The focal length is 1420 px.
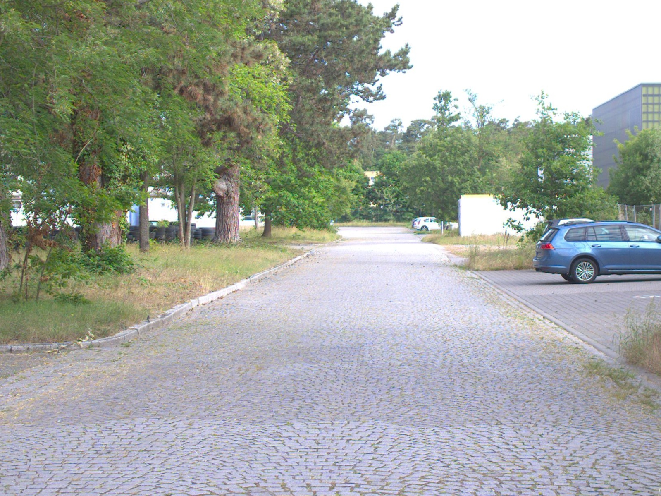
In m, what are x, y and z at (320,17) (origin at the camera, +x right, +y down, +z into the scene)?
(-0.34, -8.34, 51.52)

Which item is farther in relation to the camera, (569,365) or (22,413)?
(569,365)

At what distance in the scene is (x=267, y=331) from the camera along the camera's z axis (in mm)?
19777

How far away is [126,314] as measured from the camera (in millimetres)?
20088

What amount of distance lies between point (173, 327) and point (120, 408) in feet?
31.8

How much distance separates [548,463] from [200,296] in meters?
17.2

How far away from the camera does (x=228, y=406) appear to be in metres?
11.6

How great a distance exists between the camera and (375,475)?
850 cm

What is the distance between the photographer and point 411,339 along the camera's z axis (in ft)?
60.0

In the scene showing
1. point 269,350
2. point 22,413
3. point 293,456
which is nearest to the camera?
point 293,456

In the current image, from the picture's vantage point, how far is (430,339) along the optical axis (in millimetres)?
18297

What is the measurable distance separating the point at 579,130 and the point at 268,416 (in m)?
35.2

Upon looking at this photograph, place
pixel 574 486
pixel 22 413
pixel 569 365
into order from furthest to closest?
pixel 569 365 → pixel 22 413 → pixel 574 486

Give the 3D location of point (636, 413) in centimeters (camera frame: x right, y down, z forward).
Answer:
(251, 134, 1160)

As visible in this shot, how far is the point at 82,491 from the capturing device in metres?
8.05

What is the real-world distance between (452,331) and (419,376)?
5746mm

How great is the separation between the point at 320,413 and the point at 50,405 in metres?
2.61

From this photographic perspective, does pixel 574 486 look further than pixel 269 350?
No

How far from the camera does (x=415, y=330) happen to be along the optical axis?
19.7m

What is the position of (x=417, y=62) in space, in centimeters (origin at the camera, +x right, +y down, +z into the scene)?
(356, -752, 5773)

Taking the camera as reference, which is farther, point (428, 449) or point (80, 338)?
point (80, 338)

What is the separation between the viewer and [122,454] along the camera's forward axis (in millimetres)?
9334

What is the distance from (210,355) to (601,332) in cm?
675
